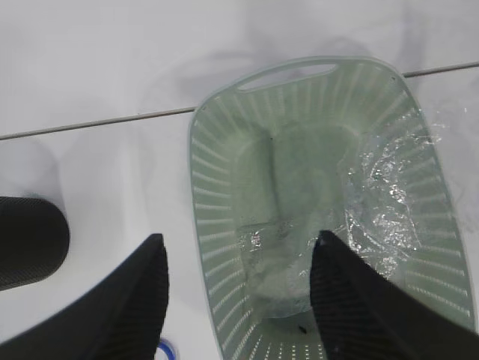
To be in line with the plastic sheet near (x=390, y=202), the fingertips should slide 12 centimeters to the right.
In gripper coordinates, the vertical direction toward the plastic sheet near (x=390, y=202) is down.
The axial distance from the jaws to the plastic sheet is 15 centimeters.
